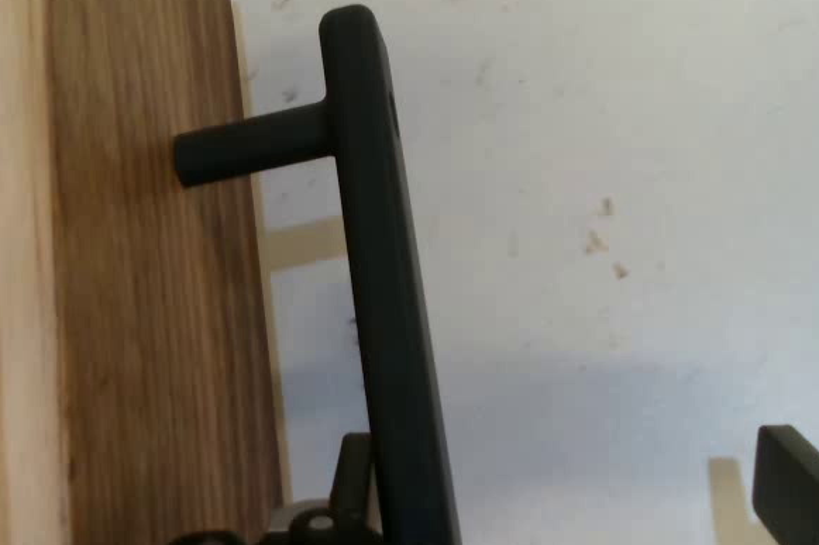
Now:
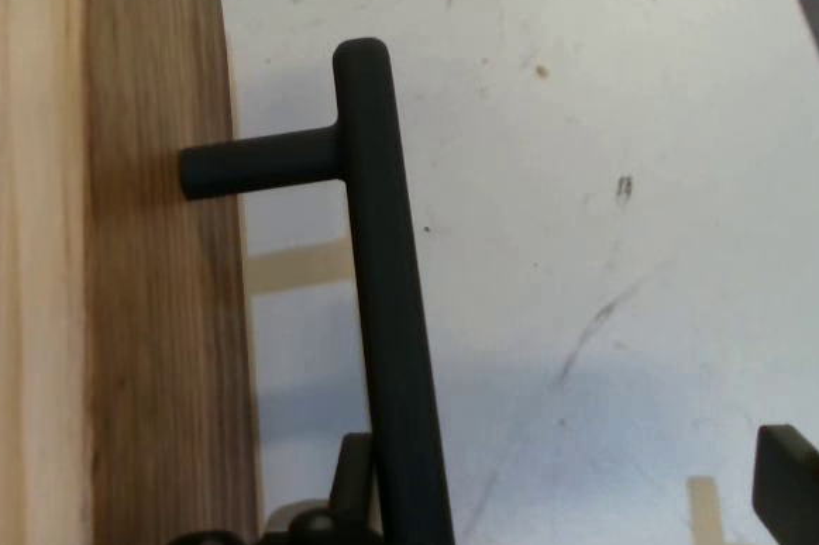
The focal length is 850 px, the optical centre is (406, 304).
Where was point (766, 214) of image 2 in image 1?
out of view
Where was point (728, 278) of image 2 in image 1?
out of view
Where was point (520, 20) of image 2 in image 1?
out of view
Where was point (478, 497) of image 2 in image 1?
out of view
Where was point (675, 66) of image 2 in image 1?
out of view
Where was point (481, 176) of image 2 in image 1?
out of view
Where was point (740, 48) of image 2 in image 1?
out of view
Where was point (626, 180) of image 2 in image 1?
out of view
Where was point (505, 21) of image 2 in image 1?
out of view
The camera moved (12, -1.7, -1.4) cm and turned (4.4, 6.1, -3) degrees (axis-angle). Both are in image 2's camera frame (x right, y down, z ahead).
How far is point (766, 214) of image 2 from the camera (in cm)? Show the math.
In image 1: out of view, so can't triangulate
Depth ≈ 25.9 cm
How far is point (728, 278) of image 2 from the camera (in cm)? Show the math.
In image 1: out of view, so can't triangulate
Depth ≈ 25.4 cm
